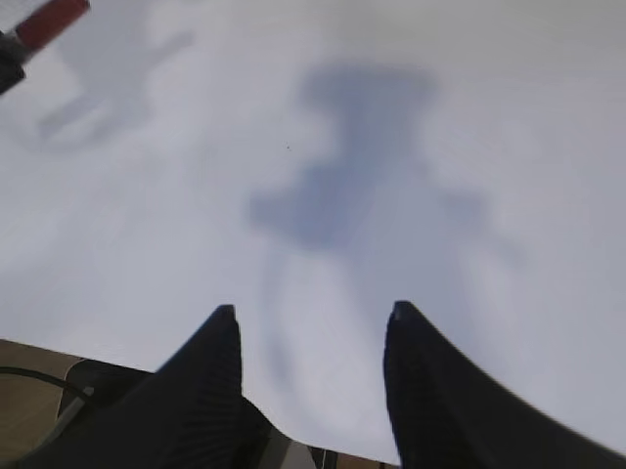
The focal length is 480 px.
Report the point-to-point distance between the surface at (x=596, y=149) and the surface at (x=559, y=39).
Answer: Approx. 8.7 centimetres.
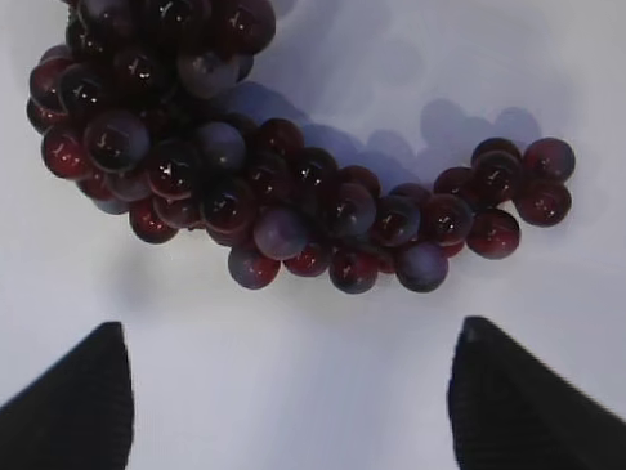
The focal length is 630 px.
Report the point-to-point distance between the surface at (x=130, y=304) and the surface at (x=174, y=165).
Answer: Approx. 8.5 centimetres.
